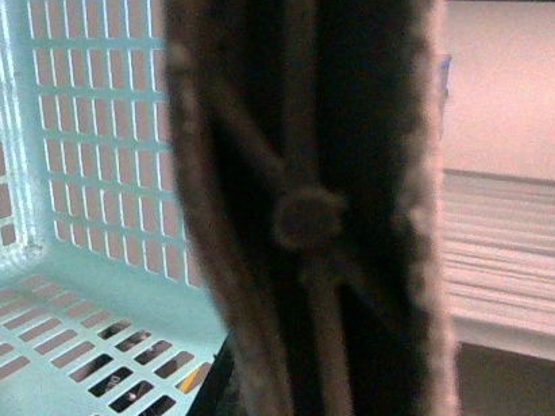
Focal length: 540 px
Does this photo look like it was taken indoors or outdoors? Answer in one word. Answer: Indoors
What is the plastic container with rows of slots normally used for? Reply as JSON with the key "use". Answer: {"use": "holding or carrying things such as laundry"}
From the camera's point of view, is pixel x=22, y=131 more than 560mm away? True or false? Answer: False
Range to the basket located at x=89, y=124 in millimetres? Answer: 297mm or so.
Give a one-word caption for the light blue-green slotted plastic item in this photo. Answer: Basket
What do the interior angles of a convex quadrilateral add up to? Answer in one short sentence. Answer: They add up to 360 degrees.
